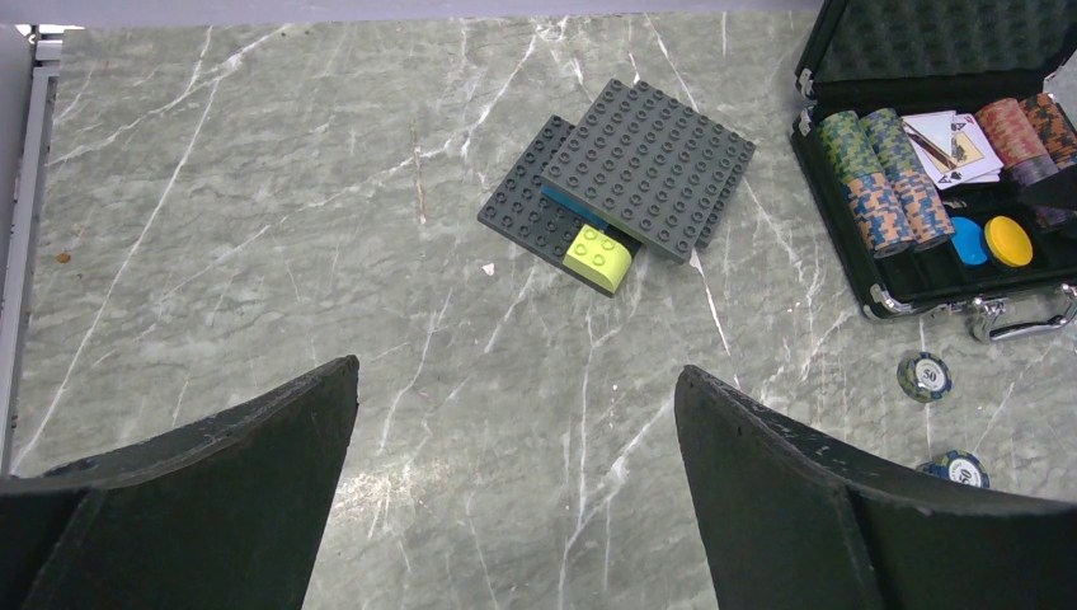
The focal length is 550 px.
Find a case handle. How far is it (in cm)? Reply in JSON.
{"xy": [988, 310], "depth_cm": 46.2}
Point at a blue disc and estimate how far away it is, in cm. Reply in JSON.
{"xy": [970, 234], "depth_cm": 50.7}
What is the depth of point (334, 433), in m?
0.13
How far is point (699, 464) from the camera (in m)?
0.13
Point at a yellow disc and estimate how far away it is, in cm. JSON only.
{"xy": [1007, 240], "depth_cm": 50.1}
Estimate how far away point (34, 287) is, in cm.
38.8
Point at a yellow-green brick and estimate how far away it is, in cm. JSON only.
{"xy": [600, 259], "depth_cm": 42.5}
